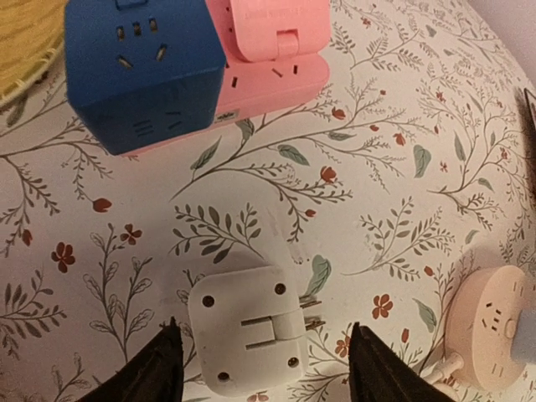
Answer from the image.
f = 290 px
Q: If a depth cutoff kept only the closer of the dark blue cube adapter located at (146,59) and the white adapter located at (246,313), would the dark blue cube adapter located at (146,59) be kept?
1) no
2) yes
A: 2)
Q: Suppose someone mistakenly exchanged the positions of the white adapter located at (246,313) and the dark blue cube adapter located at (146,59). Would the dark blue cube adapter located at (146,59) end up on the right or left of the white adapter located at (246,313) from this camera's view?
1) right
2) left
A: 1)
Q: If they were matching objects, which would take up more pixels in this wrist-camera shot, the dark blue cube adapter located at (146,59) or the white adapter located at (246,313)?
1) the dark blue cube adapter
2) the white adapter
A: 1)
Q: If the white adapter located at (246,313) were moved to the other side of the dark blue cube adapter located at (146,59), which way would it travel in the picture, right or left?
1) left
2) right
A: 1)
